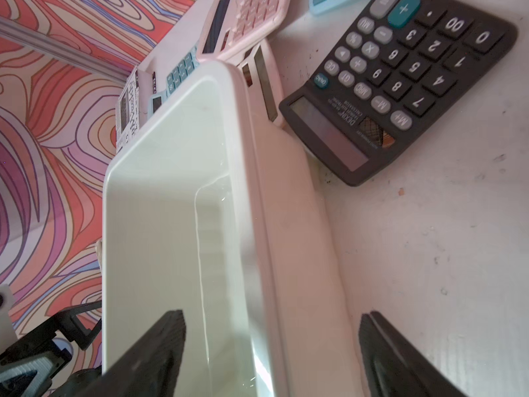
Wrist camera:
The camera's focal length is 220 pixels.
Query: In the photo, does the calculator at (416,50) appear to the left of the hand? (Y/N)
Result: N
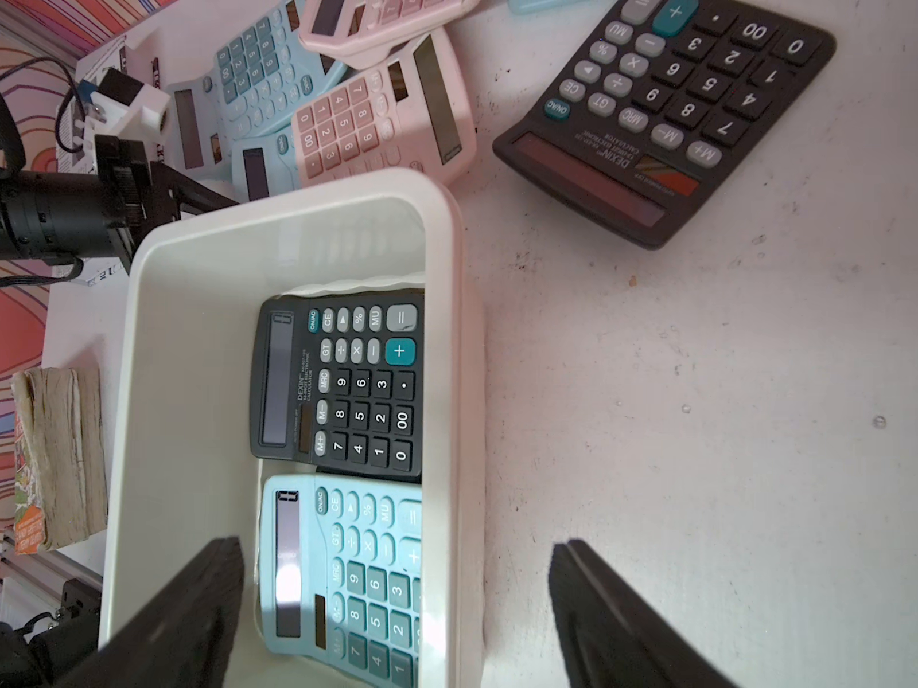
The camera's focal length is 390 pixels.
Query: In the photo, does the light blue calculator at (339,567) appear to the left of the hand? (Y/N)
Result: Y
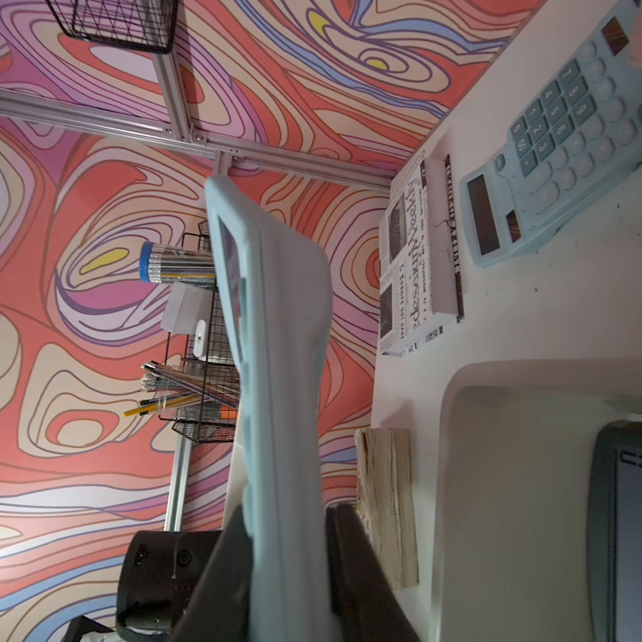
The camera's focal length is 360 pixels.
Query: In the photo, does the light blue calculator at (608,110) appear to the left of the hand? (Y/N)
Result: N
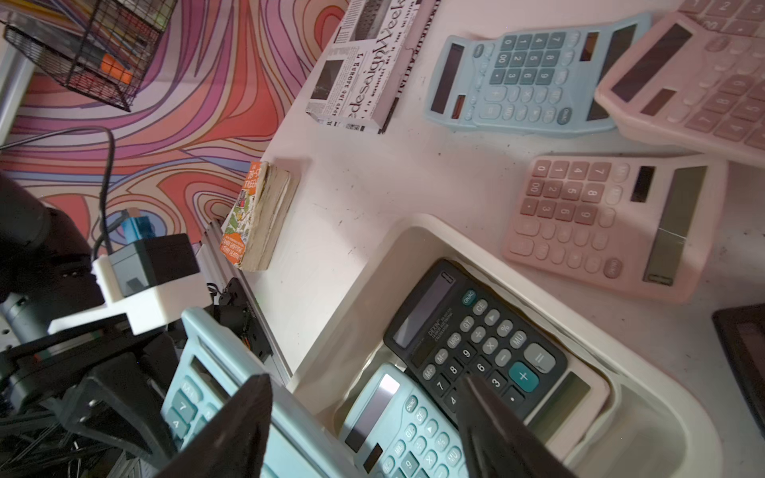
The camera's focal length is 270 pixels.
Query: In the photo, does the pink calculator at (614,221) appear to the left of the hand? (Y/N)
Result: N
